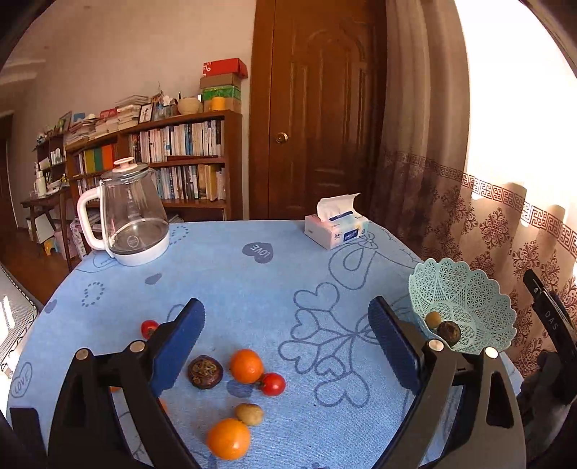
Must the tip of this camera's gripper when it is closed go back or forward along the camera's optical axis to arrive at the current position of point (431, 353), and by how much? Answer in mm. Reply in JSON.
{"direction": "back", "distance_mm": 70}

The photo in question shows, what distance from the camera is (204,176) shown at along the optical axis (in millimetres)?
1208

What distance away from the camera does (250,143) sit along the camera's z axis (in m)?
1.29

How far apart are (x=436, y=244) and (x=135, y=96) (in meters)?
1.91

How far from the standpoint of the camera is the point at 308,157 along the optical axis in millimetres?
1309

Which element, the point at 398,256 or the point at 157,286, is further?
the point at 398,256

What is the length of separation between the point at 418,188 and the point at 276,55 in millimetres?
1130

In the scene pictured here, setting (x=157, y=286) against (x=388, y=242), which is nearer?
(x=157, y=286)

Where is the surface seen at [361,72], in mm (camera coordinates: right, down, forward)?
(463, -1021, 1029)

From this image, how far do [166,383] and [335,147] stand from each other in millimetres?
1395

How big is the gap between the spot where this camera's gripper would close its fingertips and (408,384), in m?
0.09

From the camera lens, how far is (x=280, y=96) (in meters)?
1.15

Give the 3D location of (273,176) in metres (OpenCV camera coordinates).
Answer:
(-0.081, -0.393, 1.376)

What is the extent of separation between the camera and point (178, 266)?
1.282 feet

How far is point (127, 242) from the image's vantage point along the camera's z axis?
1.197 feet

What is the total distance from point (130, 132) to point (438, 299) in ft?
5.60

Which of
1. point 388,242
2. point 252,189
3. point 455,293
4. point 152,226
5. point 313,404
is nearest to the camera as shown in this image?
point 313,404

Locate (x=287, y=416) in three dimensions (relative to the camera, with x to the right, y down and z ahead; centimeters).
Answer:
(0.2, 18.5, 17.6)

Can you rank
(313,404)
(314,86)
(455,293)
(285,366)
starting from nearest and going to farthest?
1. (313,404)
2. (285,366)
3. (455,293)
4. (314,86)

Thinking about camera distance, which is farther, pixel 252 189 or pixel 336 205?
pixel 252 189

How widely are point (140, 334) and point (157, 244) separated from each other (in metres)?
0.21

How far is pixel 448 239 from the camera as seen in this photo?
2.433 feet

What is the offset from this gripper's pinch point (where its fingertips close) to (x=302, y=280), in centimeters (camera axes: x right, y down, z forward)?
(2.8, 3.9, 24.9)

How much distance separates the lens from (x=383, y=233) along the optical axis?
0.55 metres

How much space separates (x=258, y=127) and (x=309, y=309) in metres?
1.23

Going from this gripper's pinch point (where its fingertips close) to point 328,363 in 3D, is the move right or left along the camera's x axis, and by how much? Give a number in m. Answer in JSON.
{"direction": "right", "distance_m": 0.052}

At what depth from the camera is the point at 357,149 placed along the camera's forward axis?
1256mm
